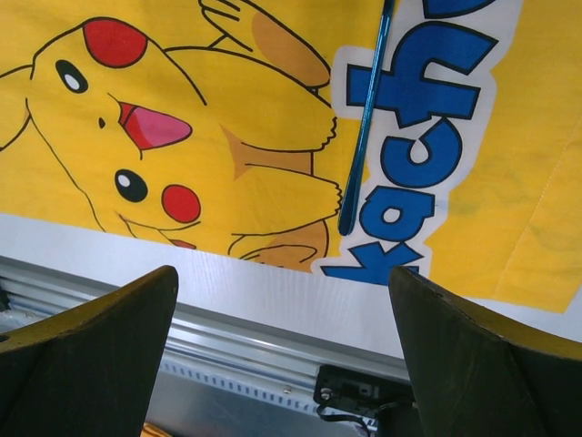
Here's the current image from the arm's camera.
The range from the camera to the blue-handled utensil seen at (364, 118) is 8 in.
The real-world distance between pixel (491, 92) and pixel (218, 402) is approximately 18 in.
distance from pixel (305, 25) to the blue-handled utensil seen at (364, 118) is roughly 2 in
